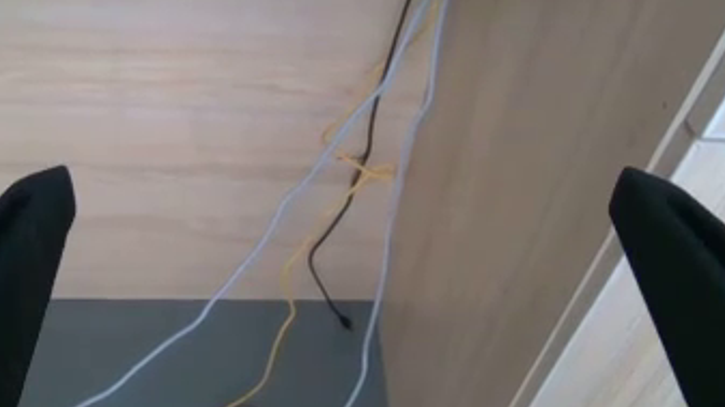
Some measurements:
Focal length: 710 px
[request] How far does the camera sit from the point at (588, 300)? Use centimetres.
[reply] 51.8 cm.
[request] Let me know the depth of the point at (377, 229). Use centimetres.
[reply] 112.5 cm.
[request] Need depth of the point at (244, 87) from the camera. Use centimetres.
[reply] 93.2 cm.
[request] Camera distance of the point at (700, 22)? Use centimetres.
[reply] 40.4 cm.
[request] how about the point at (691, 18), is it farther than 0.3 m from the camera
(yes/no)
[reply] Yes.
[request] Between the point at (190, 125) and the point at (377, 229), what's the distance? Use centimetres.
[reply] 33.3 cm.
